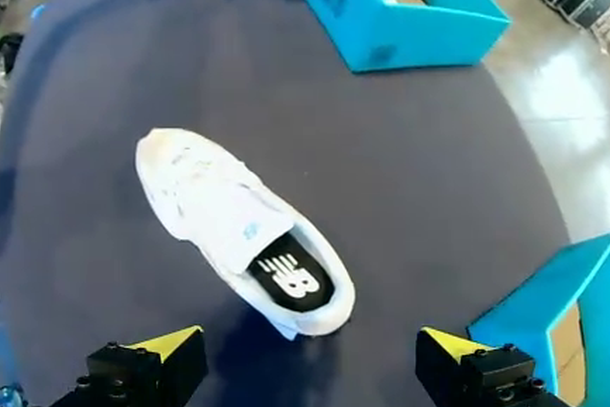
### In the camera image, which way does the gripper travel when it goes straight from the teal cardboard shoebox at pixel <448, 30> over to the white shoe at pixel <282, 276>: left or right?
left

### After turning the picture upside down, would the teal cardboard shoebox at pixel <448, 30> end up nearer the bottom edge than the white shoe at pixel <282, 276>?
yes

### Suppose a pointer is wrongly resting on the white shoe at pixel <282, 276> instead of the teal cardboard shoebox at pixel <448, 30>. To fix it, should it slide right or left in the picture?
right

